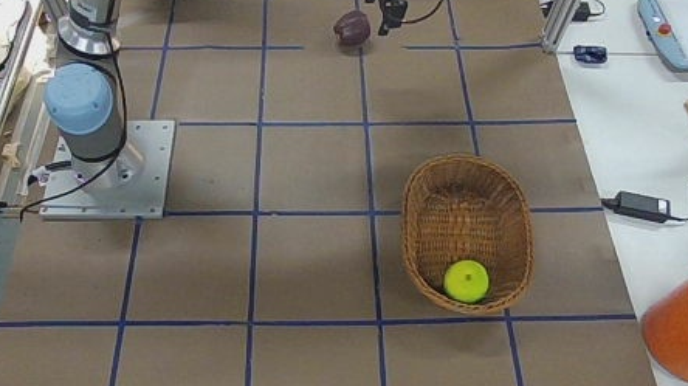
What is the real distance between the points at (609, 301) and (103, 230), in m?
1.00
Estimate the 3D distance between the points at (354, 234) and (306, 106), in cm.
36.2
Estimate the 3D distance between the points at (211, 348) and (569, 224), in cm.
75.3
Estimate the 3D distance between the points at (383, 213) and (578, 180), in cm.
42.7
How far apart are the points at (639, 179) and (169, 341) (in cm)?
109.5
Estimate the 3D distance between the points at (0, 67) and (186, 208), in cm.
162.1
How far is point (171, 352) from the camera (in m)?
1.04
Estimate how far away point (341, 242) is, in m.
1.15
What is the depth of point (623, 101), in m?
1.43
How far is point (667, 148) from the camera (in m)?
1.36
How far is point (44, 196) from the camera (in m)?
1.19
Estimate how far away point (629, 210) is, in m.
1.26
